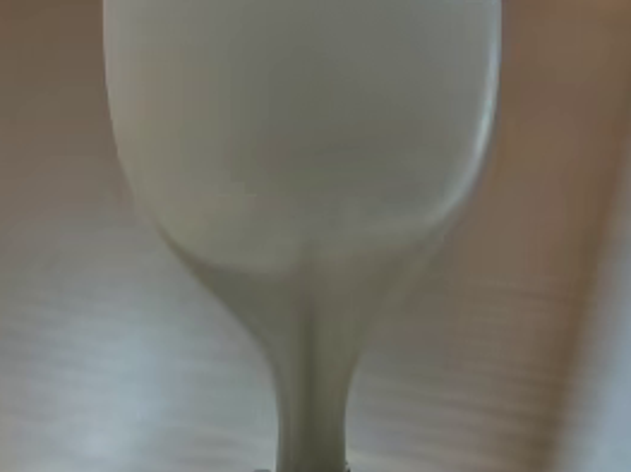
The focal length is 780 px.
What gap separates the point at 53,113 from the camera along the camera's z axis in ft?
0.78

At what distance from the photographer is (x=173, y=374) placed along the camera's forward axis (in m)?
0.26

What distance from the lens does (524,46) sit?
25.1 cm

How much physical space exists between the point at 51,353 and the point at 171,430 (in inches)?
1.86

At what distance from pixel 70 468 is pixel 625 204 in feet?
0.68

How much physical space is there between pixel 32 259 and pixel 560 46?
0.596ft

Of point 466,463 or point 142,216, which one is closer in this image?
point 142,216

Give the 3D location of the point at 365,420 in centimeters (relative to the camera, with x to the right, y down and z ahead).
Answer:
(1.7, 6.3, 26.6)

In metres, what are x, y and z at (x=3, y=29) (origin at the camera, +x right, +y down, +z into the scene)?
(-0.094, -0.062, 0.231)

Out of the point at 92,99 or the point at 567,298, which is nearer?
the point at 92,99

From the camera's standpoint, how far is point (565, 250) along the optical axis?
26.4cm

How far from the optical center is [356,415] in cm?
26.5

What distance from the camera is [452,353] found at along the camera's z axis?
0.27 meters

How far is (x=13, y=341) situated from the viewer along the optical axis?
9.78 inches

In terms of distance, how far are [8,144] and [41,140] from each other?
0.034 ft

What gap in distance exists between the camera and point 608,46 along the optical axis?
0.833ft

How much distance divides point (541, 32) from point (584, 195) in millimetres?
55

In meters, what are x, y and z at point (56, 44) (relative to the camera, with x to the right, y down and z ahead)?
(-0.078, -0.058, 0.234)

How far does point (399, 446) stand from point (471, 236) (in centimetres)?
7.7

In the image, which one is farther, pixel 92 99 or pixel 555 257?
pixel 555 257

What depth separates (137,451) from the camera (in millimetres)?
260
